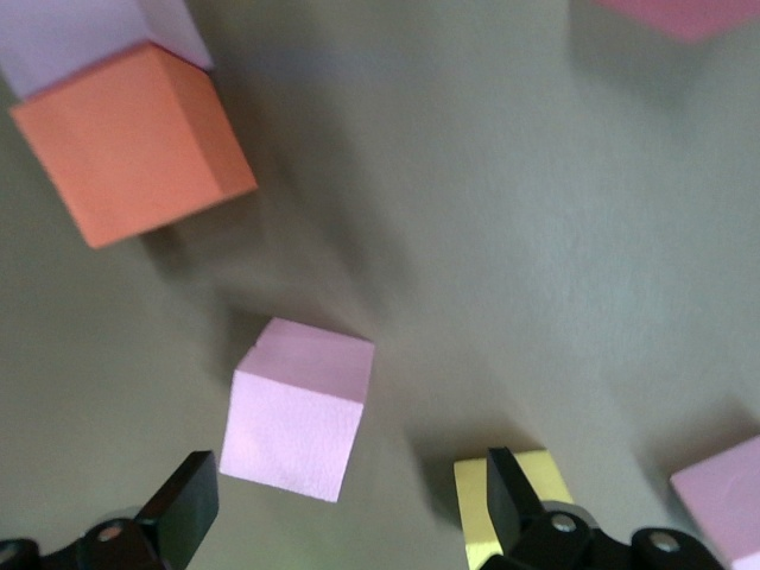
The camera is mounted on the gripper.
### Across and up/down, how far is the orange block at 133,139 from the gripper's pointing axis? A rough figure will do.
Left by 9 centimetres and up by 11 centimetres.

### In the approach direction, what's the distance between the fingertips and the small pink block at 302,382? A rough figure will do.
5 centimetres.

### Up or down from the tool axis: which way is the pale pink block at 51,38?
Up.

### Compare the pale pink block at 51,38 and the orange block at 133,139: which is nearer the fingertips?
The orange block.

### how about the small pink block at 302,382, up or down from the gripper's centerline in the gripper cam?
Up.

